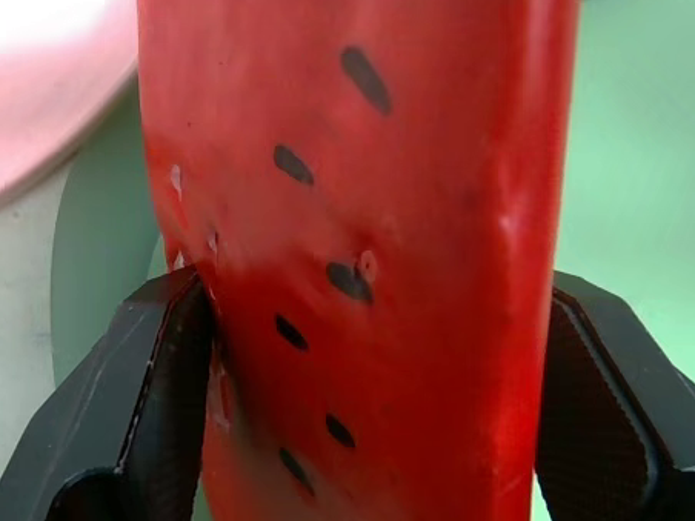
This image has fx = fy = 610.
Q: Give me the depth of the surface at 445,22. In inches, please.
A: It's 2.1 inches away.
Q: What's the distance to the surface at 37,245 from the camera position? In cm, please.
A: The surface at 37,245 sits about 12.9 centimeters away.
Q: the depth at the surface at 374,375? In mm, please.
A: Looks like 65 millimeters.
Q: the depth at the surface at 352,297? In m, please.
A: 0.065 meters, roughly.
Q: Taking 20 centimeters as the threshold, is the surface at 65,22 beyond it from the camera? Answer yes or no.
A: no
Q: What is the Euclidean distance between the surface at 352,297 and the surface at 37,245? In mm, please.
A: Around 95 millimeters.
